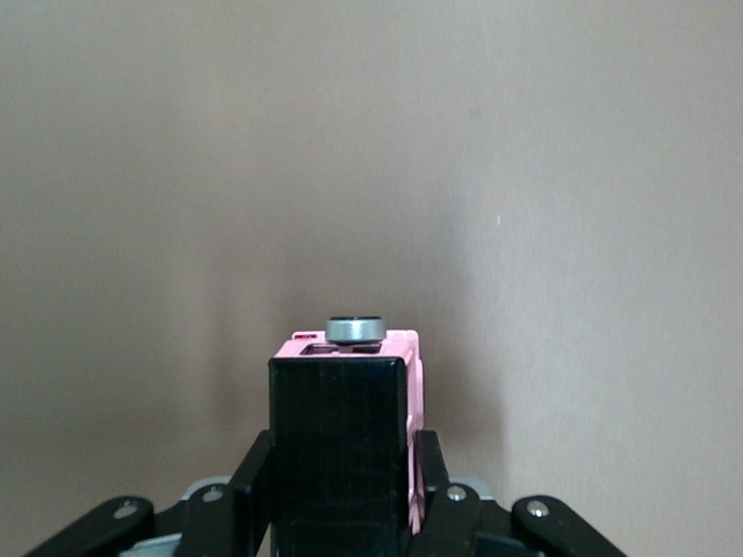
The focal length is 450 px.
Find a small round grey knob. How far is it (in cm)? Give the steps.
Pixel: (341, 330)
Endpoints: (325, 330), (386, 330)
Apparent size = 386 - 325 = 61 px
Actual size ≈ 2.0 cm
Distance from the camera = focal length * actual size / apparent size = 450 * 2.0 / 61 = 14.8 cm
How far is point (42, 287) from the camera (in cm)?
20.1
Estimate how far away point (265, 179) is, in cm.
19.0
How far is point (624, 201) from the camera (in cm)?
17.2
